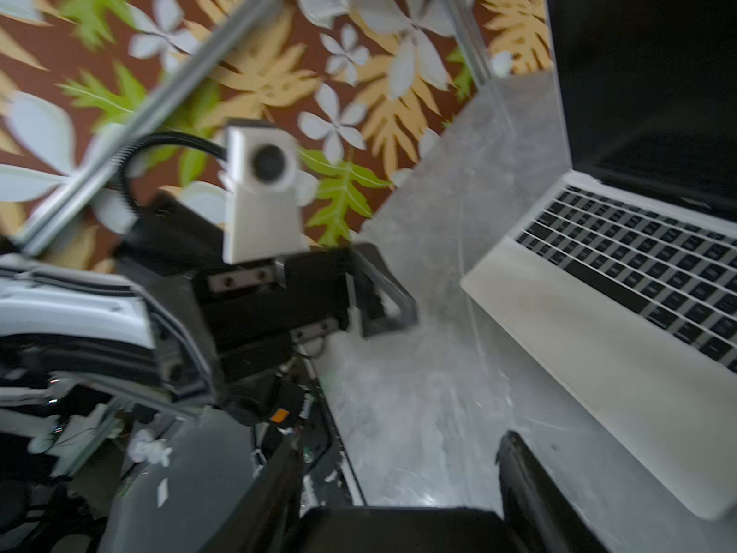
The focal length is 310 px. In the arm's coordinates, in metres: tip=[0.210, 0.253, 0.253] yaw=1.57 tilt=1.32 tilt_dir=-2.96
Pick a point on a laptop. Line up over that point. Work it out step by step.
Laptop: pixel (662, 280)
Where the gripper would land: (589, 552)
Gap right in the picture ≈ 0.139 m
Gap up in the picture ≈ 0.175 m
Picture right, in the arm's axes = (cos(yaw), sin(yaw)) = (cos(1.57), sin(1.57)) = (0.001, 1.000)
Picture up, in the arm's axes = (-sin(yaw), cos(yaw)) = (-1.000, 0.001)
Move = gap right × picture right + gap up × picture up = 0.139 × (0.001, 1.000) + 0.175 × (-1.000, 0.001) = (-0.175, 0.139) m
Target = tip + move = (0.210, 0.253) + (-0.175, 0.139) = (0.035, 0.392) m
Distance to move = √((-0.175)² + 0.139²) = 0.223 m
Lined up to begin with (within 0.02 m)? 0.223 ≥ 0.02, so no
